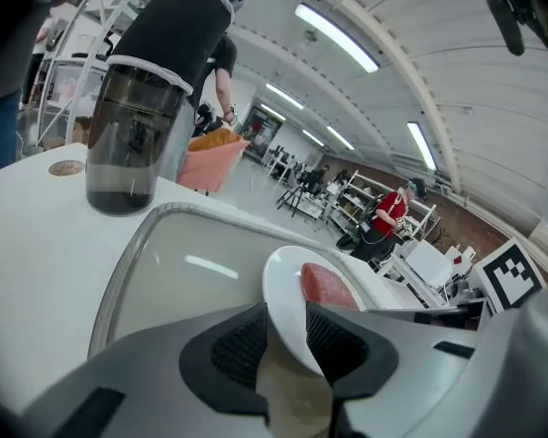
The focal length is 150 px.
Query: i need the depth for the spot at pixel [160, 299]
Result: 3.4 in.
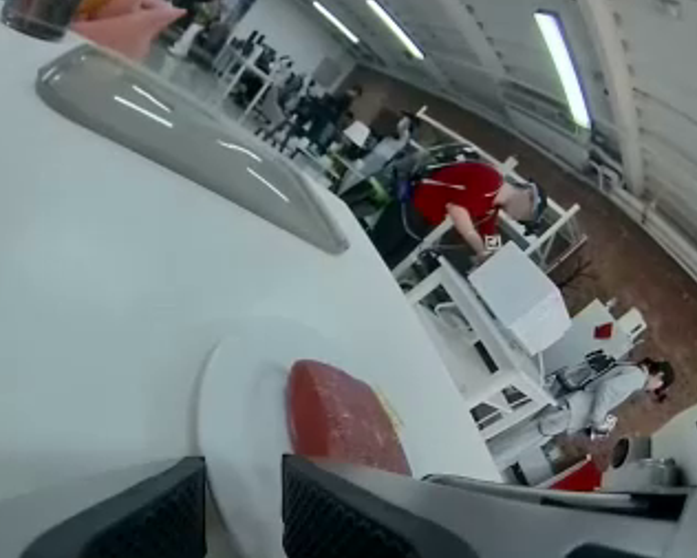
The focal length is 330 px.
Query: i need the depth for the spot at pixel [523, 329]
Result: 53.7 in.
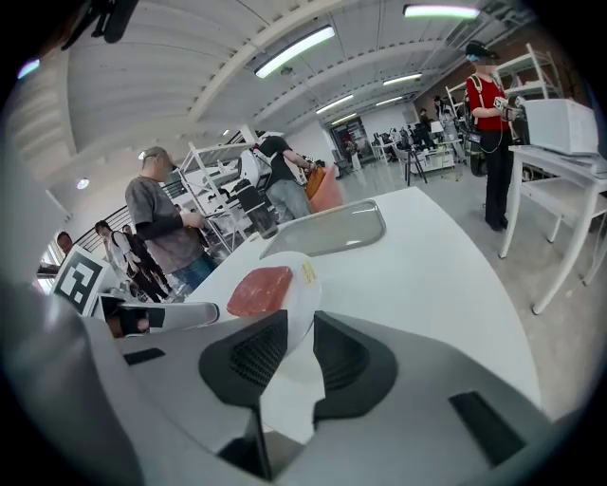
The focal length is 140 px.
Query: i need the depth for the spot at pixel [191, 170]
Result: 71.5 in.
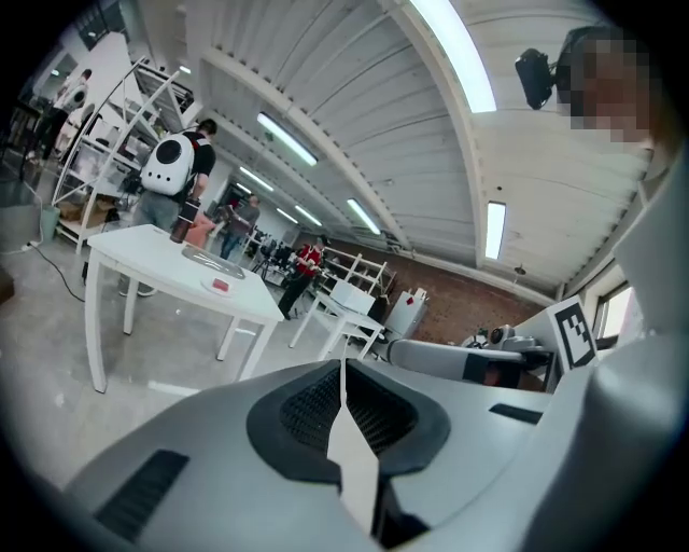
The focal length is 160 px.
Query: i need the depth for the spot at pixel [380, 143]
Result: 74.8 in.
